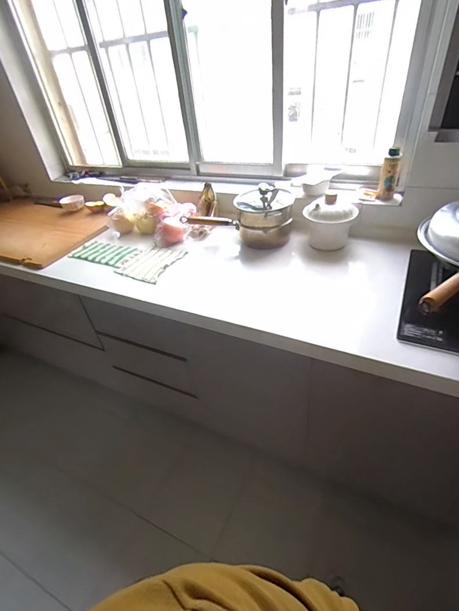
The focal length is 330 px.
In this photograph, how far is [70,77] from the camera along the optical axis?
5.401 ft

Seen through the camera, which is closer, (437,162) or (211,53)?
(437,162)

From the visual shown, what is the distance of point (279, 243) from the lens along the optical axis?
4.013ft

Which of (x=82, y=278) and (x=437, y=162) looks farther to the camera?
(x=82, y=278)

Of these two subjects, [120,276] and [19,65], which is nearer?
[120,276]

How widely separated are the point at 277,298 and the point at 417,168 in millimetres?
636

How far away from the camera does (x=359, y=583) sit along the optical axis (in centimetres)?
99.6

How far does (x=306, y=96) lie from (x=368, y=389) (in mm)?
1102

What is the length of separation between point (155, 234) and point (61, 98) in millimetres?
1050

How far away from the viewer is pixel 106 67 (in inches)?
55.60

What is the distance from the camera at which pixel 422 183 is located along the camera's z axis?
1.050m

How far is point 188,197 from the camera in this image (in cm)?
158.3

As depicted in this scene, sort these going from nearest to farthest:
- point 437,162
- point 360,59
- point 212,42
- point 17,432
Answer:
point 437,162, point 360,59, point 212,42, point 17,432

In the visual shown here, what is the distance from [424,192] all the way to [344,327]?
1.701 feet

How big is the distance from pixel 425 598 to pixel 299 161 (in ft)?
4.843

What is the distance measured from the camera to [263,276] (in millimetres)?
1305

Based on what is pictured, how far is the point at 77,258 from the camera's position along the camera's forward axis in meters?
1.323

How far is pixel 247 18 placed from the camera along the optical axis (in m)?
1.465

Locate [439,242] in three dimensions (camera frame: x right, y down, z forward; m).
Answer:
(0.525, -0.159, 0.820)

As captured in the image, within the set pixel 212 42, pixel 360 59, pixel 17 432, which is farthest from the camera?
pixel 17 432

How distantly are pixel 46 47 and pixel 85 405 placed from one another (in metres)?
1.865

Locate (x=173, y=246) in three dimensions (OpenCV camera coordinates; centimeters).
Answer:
(-23.0, -24.4, 134.6)

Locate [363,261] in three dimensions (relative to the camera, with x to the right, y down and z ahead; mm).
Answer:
(475, -158, 1162)
